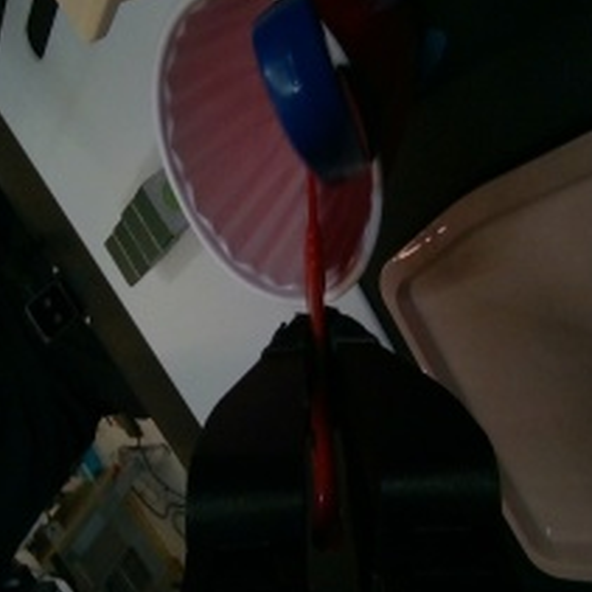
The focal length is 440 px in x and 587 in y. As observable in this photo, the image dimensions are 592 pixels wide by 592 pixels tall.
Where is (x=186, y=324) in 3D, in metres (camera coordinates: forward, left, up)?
(0.416, 0.104, -0.020)

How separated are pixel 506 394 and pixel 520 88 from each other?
14.0 centimetres

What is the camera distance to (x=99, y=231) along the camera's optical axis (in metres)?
0.435

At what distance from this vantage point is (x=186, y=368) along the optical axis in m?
0.442

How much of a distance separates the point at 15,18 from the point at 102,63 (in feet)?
0.337

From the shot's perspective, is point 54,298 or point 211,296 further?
point 54,298

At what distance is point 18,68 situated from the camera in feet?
1.292

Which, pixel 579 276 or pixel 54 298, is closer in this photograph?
pixel 579 276

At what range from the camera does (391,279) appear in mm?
270

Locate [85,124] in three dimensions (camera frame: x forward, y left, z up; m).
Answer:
(0.378, 0.184, 0.112)

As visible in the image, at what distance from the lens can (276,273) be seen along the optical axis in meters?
0.197

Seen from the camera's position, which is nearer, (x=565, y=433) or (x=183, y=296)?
(x=565, y=433)

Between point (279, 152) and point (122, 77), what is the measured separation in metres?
0.183

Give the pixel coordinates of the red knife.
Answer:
(315,276)

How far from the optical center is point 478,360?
275 mm

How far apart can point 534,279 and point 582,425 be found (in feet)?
0.252

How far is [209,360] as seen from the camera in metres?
0.414

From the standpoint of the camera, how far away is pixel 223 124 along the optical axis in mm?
202
